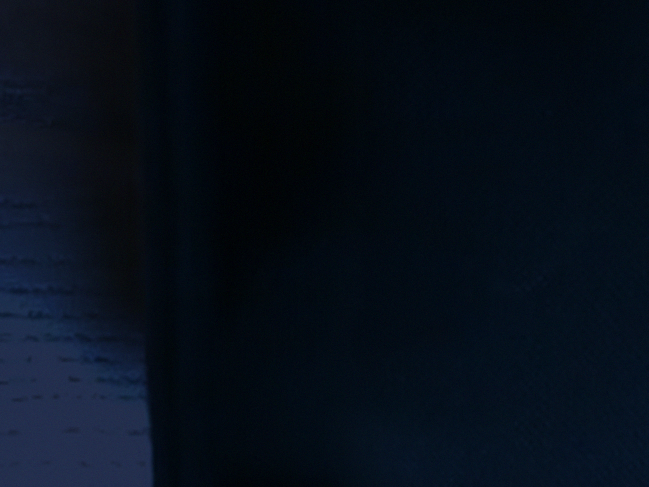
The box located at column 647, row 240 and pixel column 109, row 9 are 0.08 meters apart.
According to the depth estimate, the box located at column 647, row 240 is 0.13 meters from the camera.
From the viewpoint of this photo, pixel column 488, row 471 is 0.13 meters away.
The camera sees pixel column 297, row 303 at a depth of 0.13 meters.
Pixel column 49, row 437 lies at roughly 0.13 meters from the camera.
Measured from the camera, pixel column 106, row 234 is 0.12 meters away.
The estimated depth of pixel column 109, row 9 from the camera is 0.12 meters.
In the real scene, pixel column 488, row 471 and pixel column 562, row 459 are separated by 0.01 meters, point to point.
